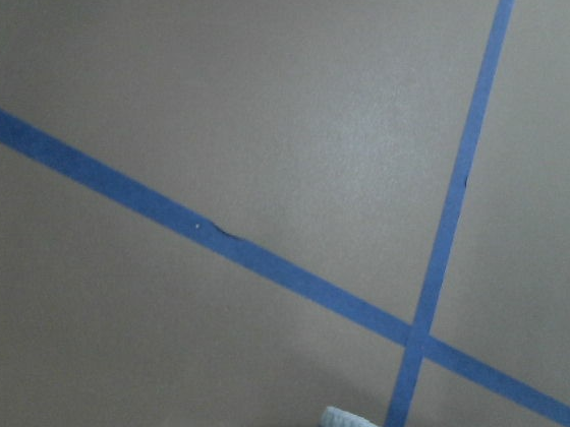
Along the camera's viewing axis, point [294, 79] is 209 mm out.
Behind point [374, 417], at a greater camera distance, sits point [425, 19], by 58 mm.
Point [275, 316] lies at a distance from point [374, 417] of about 59 mm.
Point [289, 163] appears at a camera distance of 200 mm.
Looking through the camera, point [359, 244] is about 205 mm away.
